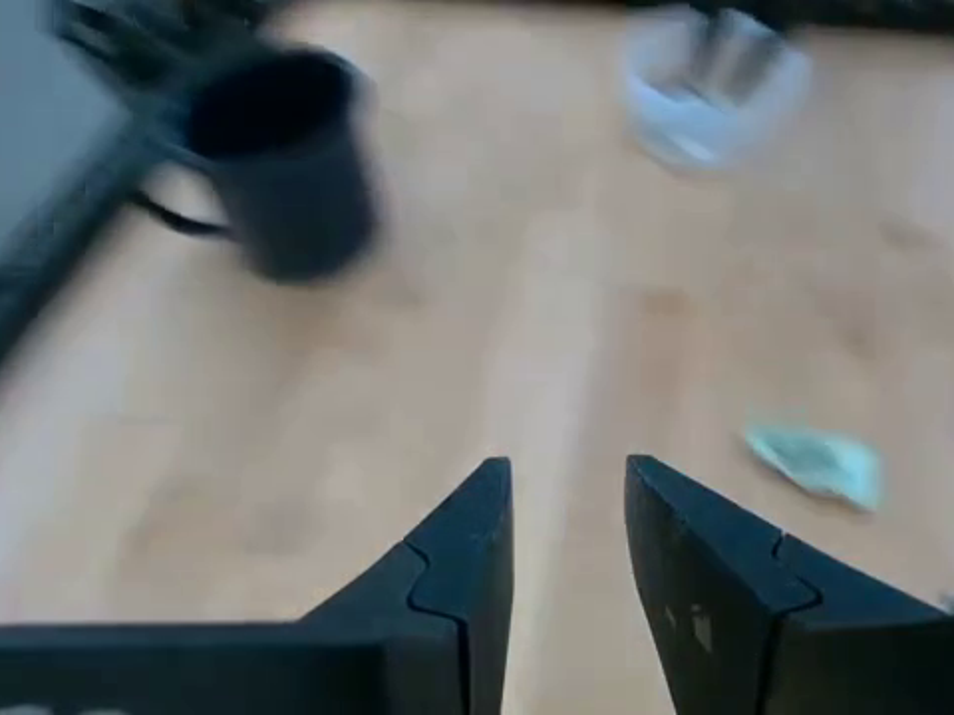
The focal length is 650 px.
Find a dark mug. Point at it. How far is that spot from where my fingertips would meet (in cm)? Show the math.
Where the fingertips would meet: at (564, 476), depth ≈ 11.0 cm
Dark mug: at (257, 128), depth ≈ 35.7 cm
Forward = object depth - fingertip depth = 35.7 - 11.0 = 24.7 cm
Right of the fingertips ≈ -14.8 cm
Down from the fingertips ≈ -15.1 cm
Total distance = sqrt(forward^2 + right^2 + down^2) = sqrt(24.7^2 + (-14.8)^2 + (-15.1)^2) = 32.5 cm
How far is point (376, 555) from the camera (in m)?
0.278
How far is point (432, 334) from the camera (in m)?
0.343
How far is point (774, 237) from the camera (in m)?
0.372
